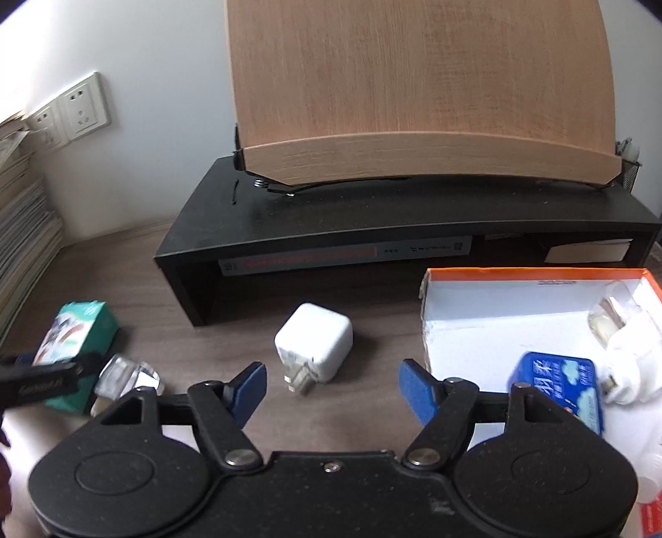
Operator: Let me know the depth of the spot at pixel (x=557, y=255). Tell me briefly.
Robot: I'd say 0.244 meters.
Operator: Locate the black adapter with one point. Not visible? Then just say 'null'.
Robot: null
Operator: how far away is the charger at (x=314, y=344) from the camera in this shot
Tell me briefly. Not visible? Then just say 'null'.
Robot: I'd estimate 0.189 meters.
Operator: Can you see an open tray?
Robot: Yes.
Operator: Locate a black riser and estimate the distance from the camera (meters). Not visible? Then just say 'null'.
Robot: (x=373, y=224), 0.201 meters
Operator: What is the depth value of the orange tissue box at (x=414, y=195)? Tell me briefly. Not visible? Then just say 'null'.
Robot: null
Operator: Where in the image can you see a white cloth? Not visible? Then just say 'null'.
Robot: null
